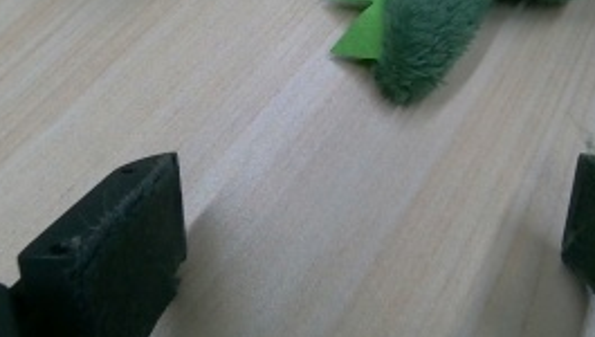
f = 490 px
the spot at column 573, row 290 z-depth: 10 cm
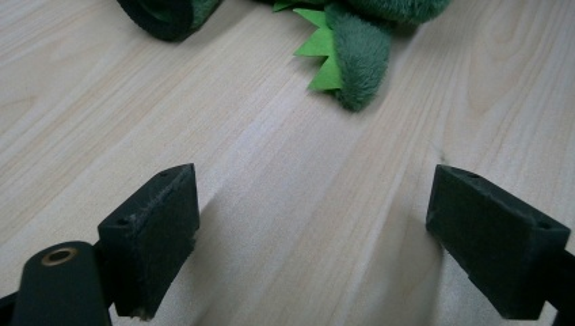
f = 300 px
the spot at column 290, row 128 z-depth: 12 cm
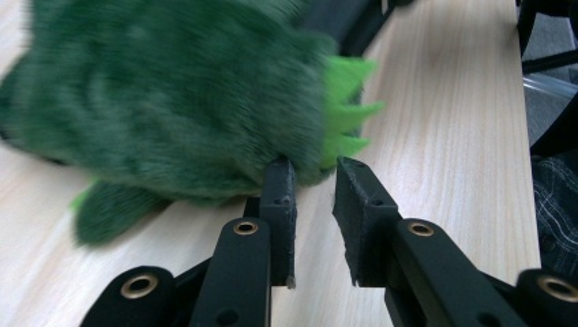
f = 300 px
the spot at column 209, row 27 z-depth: 10 cm
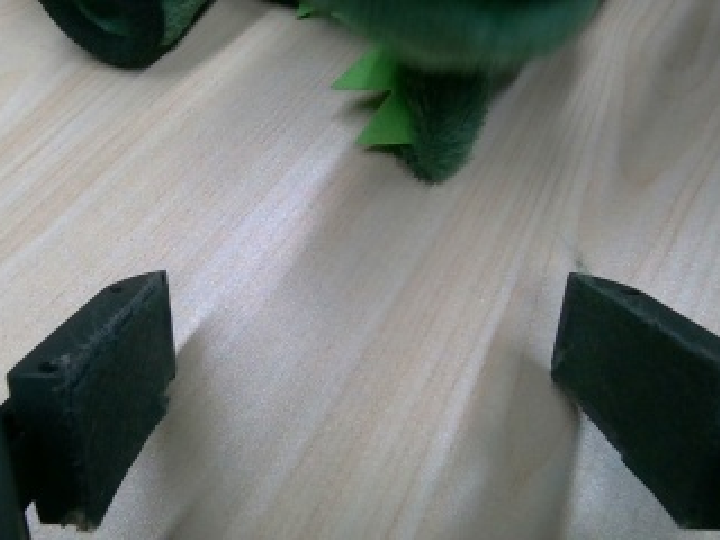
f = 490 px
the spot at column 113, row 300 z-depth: 7 cm
